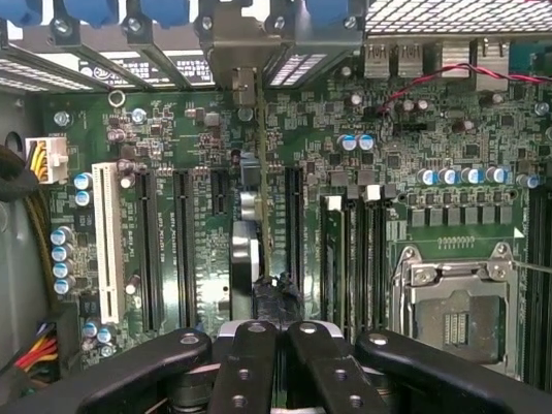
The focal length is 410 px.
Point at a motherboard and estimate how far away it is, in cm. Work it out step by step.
Pixel: (392, 213)
Edges: (51, 209), (529, 220)
Span in pixels = sqrt((529 - 51)^2 + (220 - 209)^2) = 478 px
Real span ≈ 27.4 cm
Depth = focal length * real span / span in pixels = 410 * 27.4 / 478 = 23.5 cm
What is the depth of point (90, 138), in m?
0.222
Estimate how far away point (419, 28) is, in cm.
18.2
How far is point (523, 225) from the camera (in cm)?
23.7
